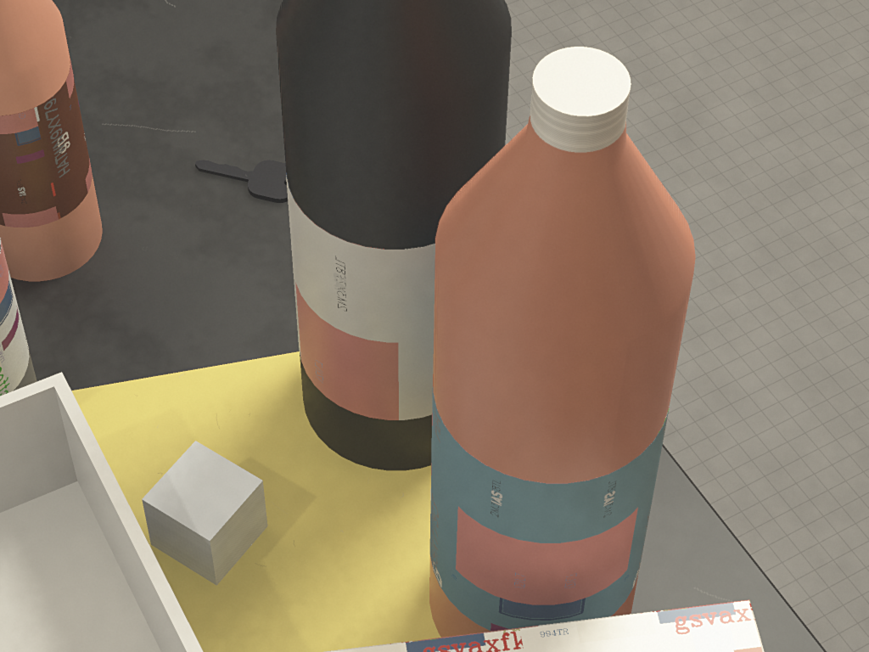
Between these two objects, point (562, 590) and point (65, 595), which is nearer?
point (562, 590)

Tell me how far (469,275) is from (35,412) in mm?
263

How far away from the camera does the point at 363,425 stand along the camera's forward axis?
0.844 metres

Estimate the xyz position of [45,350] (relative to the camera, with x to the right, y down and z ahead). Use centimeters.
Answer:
(-18.5, 1.2, 90.9)

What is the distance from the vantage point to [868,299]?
198.9 cm

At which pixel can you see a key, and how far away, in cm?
[258, 180], 97.3 cm

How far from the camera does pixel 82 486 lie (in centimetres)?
84.8

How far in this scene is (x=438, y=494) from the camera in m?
0.738

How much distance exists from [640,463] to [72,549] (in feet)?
0.914

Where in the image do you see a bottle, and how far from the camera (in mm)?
(552, 362), 624 mm

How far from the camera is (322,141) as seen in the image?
71.0 centimetres

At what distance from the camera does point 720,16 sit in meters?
2.252

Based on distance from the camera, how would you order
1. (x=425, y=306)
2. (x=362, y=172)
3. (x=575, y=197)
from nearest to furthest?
(x=575, y=197) < (x=362, y=172) < (x=425, y=306)

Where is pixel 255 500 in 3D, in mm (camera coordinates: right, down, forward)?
(-77, 75, 824)

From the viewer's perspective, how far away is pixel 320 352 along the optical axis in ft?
2.695

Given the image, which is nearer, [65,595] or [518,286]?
[518,286]

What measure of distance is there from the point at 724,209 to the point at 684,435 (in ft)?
1.003

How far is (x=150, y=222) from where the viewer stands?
959 millimetres

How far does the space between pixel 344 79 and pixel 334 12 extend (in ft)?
0.079
